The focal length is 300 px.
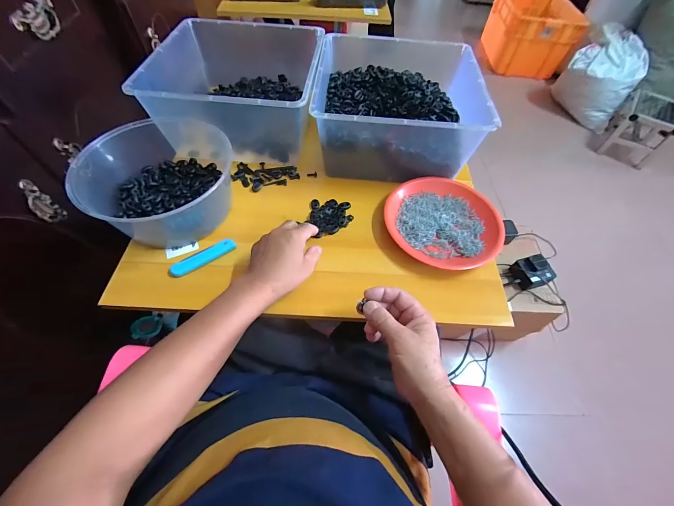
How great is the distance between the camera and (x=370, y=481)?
0.868ft

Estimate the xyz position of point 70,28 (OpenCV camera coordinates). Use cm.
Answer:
(-46.0, -38.7, 51.6)

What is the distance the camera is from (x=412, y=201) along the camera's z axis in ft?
1.777

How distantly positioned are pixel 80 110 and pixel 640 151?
6.545 ft

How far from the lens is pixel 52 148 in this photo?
1.622 ft

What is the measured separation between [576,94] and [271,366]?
194.4cm

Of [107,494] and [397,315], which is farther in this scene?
[397,315]

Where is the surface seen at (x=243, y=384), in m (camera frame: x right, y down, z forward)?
(-0.128, 0.178, 0.408)

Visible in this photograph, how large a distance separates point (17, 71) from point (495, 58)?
2230 mm

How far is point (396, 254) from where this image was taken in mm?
501

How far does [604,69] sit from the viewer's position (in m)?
1.391

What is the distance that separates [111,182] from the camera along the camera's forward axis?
481 millimetres

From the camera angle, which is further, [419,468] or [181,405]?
[419,468]

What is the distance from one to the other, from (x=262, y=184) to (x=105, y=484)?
1.481ft

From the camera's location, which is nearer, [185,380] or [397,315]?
[185,380]

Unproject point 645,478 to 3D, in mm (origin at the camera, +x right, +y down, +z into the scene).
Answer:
(765, 556, 742)

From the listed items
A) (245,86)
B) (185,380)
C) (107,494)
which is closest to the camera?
(107,494)

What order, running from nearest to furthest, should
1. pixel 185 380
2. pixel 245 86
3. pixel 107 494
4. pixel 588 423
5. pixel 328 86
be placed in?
pixel 107 494 → pixel 185 380 → pixel 328 86 → pixel 245 86 → pixel 588 423

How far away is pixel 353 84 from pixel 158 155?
411 millimetres

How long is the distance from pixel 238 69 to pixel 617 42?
189.6 centimetres

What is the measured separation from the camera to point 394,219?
51.1 centimetres

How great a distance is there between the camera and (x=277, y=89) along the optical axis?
2.239ft

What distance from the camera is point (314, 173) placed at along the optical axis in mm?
582
